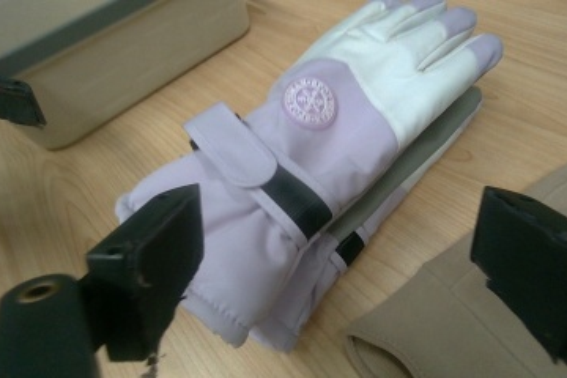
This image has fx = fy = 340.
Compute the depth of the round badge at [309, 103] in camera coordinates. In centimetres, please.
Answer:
Approximately 17.5 centimetres.
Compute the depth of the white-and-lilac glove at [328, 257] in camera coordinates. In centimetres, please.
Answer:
Approximately 17.8 centimetres.
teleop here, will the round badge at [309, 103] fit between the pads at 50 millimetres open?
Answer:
yes
